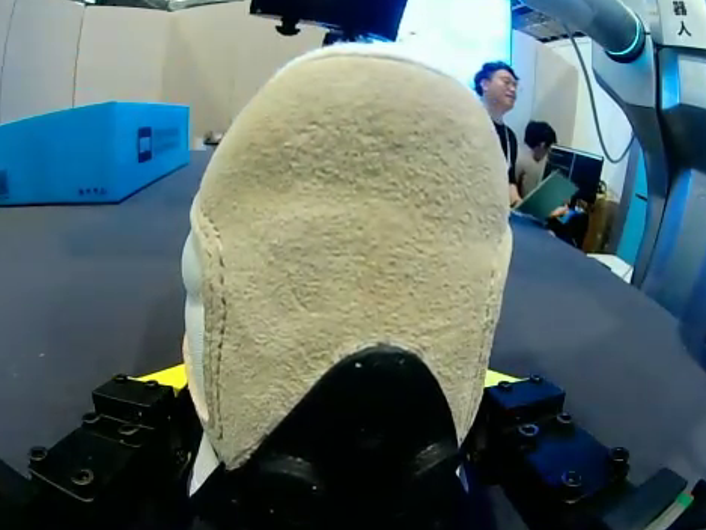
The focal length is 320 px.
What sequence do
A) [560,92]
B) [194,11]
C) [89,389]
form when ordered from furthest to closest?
[560,92] > [194,11] > [89,389]

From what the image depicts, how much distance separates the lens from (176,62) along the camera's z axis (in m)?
1.934

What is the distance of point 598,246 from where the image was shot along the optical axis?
2.109 m

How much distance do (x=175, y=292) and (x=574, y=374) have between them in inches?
10.19

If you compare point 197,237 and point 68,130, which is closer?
point 197,237

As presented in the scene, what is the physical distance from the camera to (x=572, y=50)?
2336 mm

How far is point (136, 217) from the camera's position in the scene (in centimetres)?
30.1

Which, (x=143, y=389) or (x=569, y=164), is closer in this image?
(x=143, y=389)

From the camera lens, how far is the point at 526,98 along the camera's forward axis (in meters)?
2.029

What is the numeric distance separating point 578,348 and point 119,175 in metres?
0.529

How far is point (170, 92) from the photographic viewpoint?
6.707ft

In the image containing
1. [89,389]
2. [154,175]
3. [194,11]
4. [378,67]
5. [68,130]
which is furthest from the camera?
[194,11]

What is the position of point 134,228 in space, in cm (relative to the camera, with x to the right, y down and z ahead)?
(-22.6, -3.5, 27.3)

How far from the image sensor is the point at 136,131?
361 millimetres

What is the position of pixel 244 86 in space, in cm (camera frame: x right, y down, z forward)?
(-82.0, -136.4, 206.4)

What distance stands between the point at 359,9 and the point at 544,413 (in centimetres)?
23.6

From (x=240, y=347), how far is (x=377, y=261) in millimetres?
31

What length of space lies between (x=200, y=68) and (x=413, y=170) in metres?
2.743

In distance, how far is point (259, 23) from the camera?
6.034 ft

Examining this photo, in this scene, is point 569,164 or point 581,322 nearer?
point 581,322

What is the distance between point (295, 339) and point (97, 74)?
110.30 inches

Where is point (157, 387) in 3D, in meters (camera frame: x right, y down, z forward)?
(-0.051, 0.034, 0.069)

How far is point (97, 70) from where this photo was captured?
1.478 metres
